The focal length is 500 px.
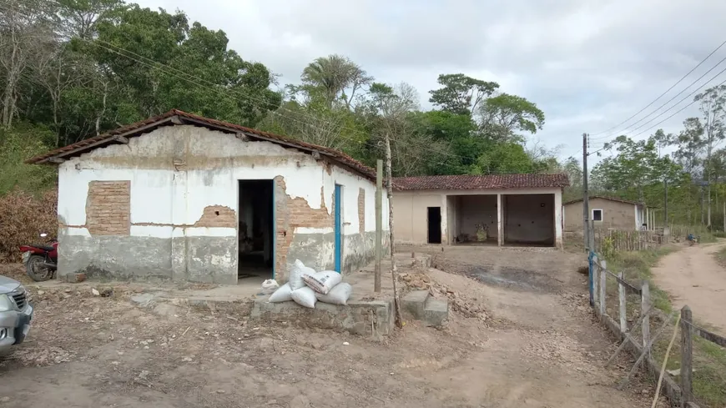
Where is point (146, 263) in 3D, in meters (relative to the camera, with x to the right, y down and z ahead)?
(-4.30, 1.18, 9.93)

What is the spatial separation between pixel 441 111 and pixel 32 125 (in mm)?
25586

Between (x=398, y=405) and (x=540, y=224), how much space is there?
2406cm

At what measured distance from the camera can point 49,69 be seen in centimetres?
2112

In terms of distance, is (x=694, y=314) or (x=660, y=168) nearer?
(x=694, y=314)

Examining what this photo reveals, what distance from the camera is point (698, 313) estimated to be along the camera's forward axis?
10922mm

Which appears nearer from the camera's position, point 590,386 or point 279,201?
point 590,386

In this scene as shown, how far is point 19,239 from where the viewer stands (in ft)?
45.5

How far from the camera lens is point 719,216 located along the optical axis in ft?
145

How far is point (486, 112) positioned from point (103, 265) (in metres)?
34.5

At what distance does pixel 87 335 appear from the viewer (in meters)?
6.99

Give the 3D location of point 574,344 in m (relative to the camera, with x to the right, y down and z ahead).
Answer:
(3.52, 2.33, 8.32)

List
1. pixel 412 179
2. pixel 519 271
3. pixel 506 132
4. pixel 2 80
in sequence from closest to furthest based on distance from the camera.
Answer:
pixel 519 271 → pixel 2 80 → pixel 412 179 → pixel 506 132

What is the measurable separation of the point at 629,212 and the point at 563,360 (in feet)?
84.3

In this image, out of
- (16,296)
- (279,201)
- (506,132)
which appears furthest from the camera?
(506,132)

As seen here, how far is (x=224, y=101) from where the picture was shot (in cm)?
2050

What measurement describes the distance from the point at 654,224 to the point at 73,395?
45.9m

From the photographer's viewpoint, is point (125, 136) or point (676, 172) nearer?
point (125, 136)

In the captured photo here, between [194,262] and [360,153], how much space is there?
2162cm

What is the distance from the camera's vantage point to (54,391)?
4.93 meters

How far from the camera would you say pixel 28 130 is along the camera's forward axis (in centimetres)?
2130

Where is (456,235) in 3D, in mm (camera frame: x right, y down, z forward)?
(5114, 1727, 27219)

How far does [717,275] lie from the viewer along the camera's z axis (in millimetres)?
17344
